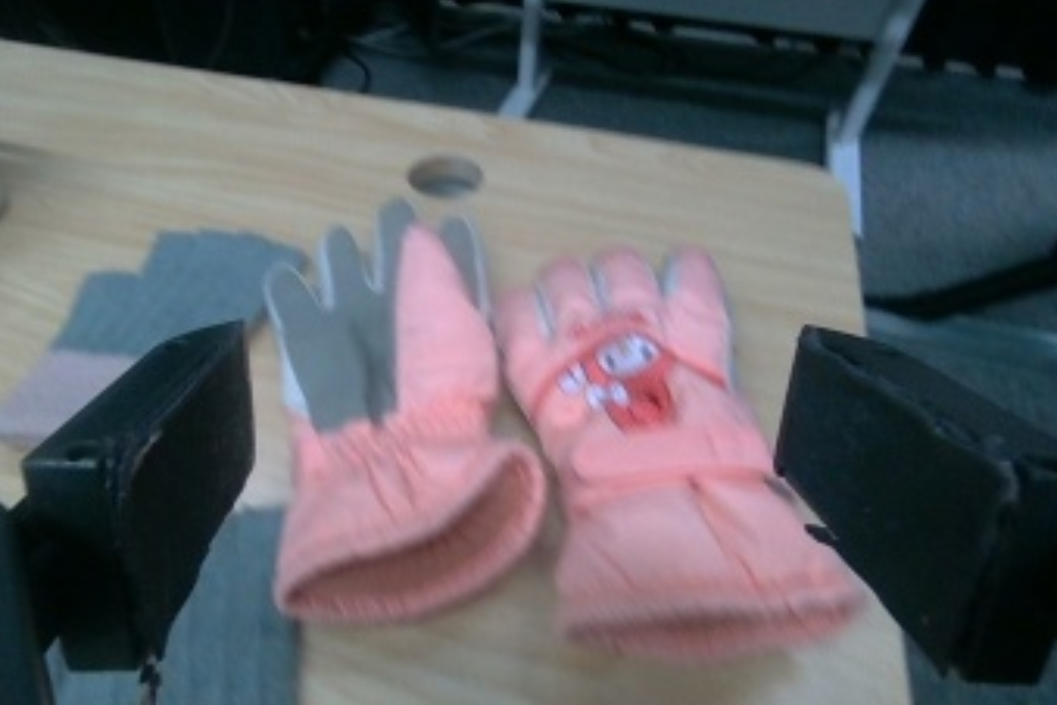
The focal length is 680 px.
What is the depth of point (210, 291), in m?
0.357
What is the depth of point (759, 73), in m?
1.784
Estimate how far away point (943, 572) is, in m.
0.067
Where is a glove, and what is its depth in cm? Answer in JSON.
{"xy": [699, 578], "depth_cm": 20.2}
